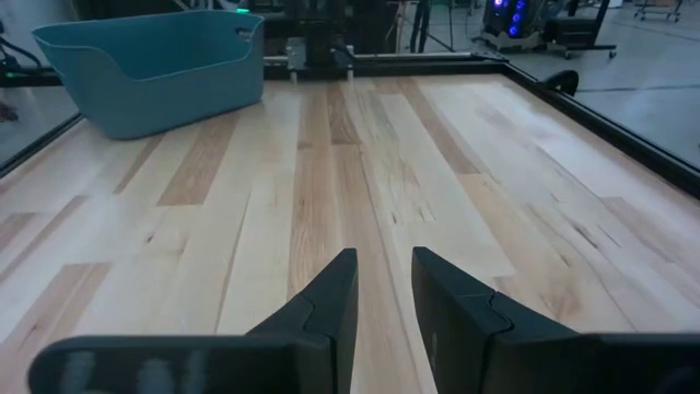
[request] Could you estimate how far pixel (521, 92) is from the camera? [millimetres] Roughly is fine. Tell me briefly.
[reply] Pixel (521, 92) lies at roughly 629 millimetres from the camera.
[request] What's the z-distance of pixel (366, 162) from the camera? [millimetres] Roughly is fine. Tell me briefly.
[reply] The camera is separated from pixel (366, 162) by 418 millimetres.
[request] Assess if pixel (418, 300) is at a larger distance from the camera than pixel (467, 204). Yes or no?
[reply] no
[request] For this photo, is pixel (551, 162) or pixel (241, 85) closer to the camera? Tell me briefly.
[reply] Of pixel (551, 162) and pixel (241, 85), the camera is closer to pixel (551, 162).
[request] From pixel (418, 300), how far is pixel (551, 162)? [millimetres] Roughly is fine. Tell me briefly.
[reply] The vector from pixel (418, 300) to pixel (551, 162) has a length of 399 millimetres.
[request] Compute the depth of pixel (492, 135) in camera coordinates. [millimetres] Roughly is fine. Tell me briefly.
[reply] Looking through the camera, pixel (492, 135) is about 482 millimetres away.
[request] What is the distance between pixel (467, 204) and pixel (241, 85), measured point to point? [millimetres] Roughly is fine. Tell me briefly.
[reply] Pixel (241, 85) lies at a distance from pixel (467, 204) of about 376 millimetres.
